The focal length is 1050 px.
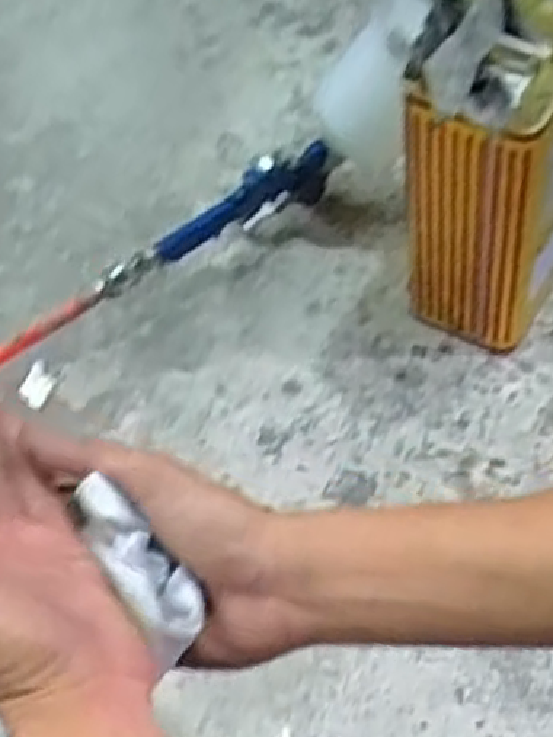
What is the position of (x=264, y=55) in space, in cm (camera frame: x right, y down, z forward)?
(-0.7, -29.7, 108.5)

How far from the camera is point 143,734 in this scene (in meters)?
0.368

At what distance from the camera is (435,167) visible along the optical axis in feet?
2.476

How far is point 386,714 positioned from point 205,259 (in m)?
0.440

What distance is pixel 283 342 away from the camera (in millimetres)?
908

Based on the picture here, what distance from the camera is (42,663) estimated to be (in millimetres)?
370

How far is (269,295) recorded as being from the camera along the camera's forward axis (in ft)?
3.048

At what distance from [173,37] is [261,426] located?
47.5 centimetres

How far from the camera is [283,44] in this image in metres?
1.089

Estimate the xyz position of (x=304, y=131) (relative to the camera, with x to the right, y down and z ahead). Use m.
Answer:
(0.029, -0.210, 1.000)

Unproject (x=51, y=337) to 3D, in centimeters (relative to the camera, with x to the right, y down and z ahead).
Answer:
(-18.8, -2.2, 93.8)

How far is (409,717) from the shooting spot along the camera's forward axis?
2.364 ft

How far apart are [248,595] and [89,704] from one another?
0.077m

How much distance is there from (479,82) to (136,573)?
43.5 centimetres

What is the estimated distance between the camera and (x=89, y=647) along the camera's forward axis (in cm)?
38.6

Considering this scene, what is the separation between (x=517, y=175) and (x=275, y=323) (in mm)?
278

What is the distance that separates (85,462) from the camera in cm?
43.9

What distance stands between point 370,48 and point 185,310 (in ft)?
0.860

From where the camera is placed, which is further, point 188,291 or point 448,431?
point 188,291
